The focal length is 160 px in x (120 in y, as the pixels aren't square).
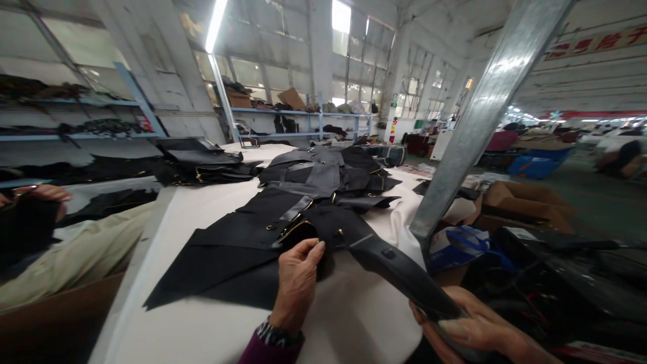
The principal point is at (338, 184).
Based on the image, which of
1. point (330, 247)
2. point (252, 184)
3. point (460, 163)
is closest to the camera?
point (330, 247)

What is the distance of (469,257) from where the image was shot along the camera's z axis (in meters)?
0.682

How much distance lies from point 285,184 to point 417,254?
0.578m

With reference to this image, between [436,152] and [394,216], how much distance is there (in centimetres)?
27.0

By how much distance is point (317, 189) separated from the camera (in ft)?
2.100

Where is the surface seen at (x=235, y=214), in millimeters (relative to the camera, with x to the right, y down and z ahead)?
(-350, 134, 536)

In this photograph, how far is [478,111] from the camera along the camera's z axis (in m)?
0.265

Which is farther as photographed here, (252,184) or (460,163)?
(252,184)

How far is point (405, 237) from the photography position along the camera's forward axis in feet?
1.404

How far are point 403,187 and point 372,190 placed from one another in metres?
0.178

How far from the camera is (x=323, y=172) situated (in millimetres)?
733

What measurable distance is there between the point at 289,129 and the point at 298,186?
3.907 metres

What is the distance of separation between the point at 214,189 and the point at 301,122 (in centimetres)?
385.6

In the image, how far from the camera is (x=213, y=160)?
92.4 cm

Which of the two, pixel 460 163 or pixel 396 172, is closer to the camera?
pixel 460 163

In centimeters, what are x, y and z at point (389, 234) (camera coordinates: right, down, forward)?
(15.0, 19.1, 45.8)

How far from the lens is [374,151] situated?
2155 millimetres

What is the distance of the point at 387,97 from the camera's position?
5.371 meters

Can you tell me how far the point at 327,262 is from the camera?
37.4 cm

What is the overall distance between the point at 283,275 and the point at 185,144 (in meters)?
1.168

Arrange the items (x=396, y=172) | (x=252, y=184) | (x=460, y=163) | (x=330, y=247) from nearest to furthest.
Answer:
(x=330, y=247), (x=460, y=163), (x=252, y=184), (x=396, y=172)

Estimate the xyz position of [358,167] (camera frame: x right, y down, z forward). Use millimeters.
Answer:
(106, -118, 802)

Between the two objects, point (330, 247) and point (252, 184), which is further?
point (252, 184)
